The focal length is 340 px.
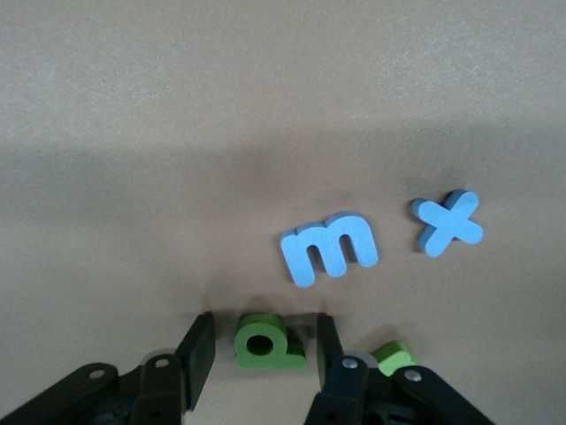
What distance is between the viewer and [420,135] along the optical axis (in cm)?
13.5

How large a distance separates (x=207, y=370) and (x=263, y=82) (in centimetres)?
12.2

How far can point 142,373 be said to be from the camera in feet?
0.36

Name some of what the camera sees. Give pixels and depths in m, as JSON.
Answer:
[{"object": "small green letter", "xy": [395, 357], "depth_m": 0.151}]

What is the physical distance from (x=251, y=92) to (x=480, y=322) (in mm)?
142

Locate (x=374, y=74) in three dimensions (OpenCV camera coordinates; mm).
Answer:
(34, -53, 129)

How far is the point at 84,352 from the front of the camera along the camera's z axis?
0.524 feet

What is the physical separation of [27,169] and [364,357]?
16.5cm

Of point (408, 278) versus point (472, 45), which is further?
point (408, 278)

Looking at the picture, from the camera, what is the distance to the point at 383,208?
14.2cm

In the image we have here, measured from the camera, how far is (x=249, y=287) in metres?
0.15

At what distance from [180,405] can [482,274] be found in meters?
0.13

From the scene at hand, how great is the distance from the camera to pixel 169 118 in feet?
0.44

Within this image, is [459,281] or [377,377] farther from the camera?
[459,281]

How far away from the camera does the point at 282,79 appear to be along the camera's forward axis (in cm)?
12.9

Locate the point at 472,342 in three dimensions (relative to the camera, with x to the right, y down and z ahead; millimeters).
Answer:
(87, 59, 158)

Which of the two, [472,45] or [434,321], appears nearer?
[472,45]

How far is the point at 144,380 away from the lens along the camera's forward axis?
105 mm
